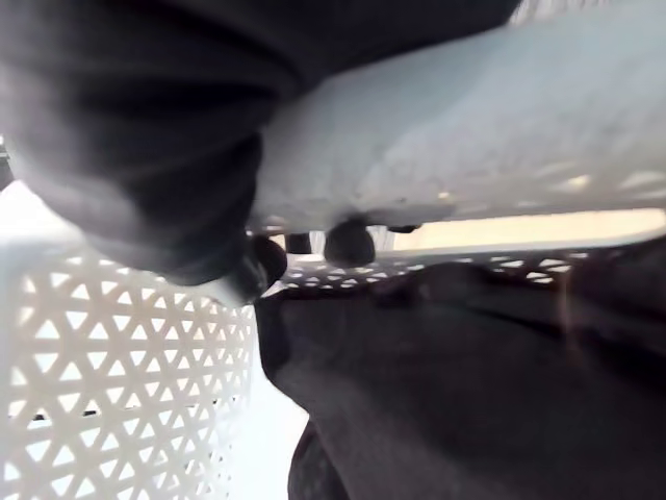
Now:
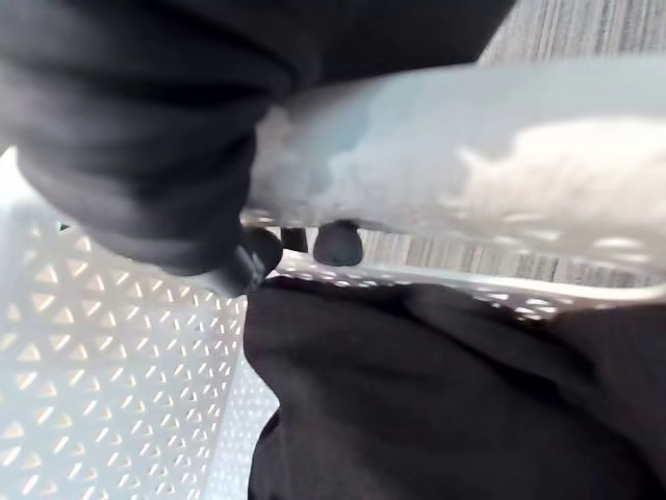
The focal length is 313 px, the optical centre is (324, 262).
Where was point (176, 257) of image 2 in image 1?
on the gripper
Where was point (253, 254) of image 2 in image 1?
on the gripper
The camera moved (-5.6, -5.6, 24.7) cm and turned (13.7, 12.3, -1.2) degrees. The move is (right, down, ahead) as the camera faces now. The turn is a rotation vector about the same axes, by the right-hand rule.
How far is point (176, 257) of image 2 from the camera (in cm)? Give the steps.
Match in image 1: it moves with the camera, so can't triangulate
Depth by eye ≈ 6.2 cm
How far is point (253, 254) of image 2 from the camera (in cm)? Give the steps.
Match in image 1: it moves with the camera, so can't triangulate
Depth by eye ≈ 9.8 cm
